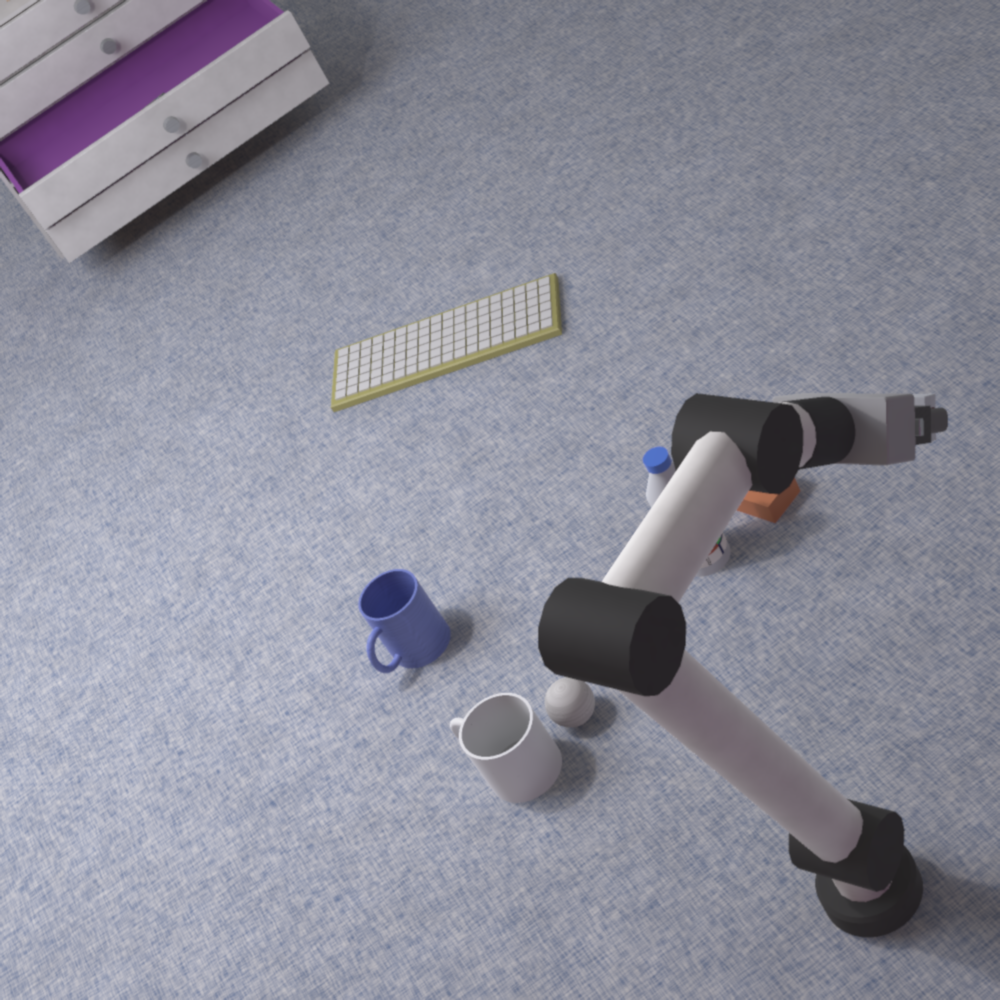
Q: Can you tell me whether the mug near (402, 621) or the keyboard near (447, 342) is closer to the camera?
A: the mug
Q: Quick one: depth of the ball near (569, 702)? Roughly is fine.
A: It's roughly 2.0 m from the lens.
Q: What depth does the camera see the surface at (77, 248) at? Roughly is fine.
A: It's about 3.1 m away.
